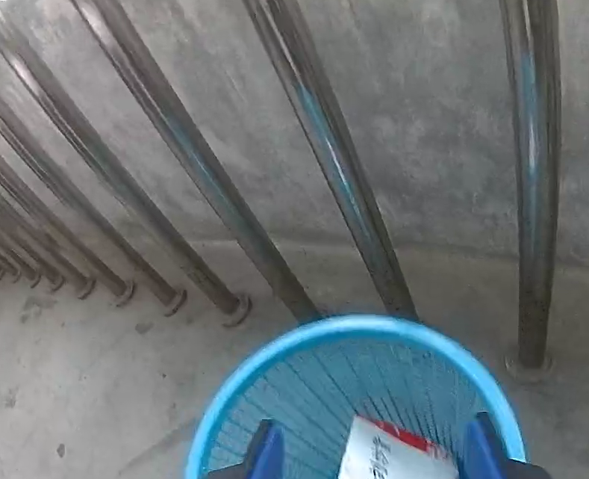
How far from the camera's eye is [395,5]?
35.5cm

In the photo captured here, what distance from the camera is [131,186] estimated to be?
0.524 metres

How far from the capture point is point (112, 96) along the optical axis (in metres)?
0.550

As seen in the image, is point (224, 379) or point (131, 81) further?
point (224, 379)

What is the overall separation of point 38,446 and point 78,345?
218mm

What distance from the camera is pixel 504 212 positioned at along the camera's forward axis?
1.608ft

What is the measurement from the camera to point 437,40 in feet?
1.202

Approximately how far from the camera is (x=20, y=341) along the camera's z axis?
971mm

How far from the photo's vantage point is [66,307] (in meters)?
0.947

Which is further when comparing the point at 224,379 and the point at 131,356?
the point at 131,356

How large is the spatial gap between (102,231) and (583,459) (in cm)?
68.9

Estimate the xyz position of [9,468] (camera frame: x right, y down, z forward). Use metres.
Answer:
(-0.613, 0.424, 0.728)

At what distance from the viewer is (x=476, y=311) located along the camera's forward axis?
1.731 ft

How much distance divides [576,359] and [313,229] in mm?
389

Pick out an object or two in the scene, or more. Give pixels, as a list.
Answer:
- blue mesh waste basket (301, 377)

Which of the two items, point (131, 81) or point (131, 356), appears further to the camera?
point (131, 356)

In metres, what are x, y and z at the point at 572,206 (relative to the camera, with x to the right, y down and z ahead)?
(0.295, -0.046, 0.432)

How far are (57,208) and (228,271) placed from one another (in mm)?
346
